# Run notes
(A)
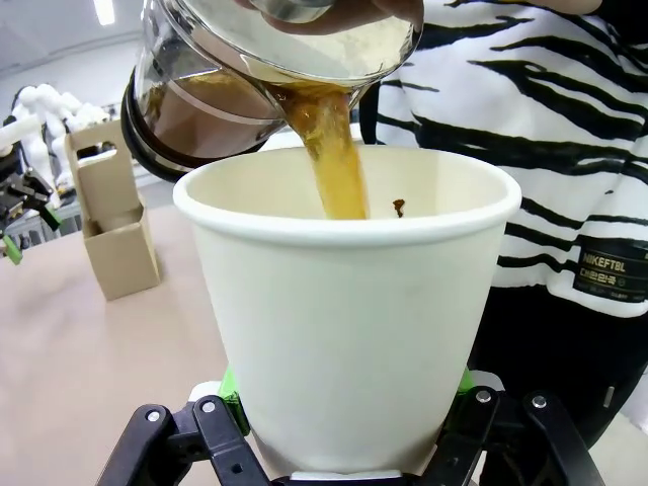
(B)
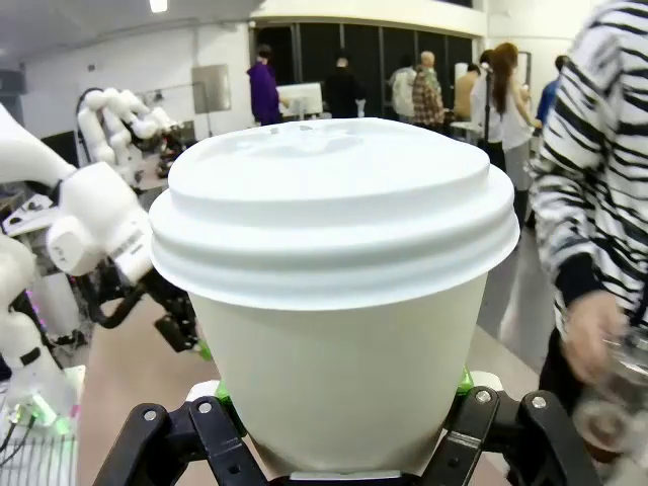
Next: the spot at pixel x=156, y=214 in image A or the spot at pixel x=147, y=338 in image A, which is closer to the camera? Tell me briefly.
The spot at pixel x=147, y=338 in image A, I think.
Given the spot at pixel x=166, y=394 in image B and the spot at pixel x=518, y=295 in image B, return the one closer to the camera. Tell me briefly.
Should be the spot at pixel x=166, y=394 in image B.
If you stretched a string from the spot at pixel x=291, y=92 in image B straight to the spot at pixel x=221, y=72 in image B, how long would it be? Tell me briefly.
Somewhere around 1839 mm.
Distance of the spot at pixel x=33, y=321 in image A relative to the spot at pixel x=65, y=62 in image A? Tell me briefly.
Approximately 6217 mm.
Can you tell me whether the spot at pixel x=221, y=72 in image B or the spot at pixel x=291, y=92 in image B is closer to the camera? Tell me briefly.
The spot at pixel x=291, y=92 in image B is closest.
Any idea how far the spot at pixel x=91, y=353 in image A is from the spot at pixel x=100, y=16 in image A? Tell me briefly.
Around 5148 mm.
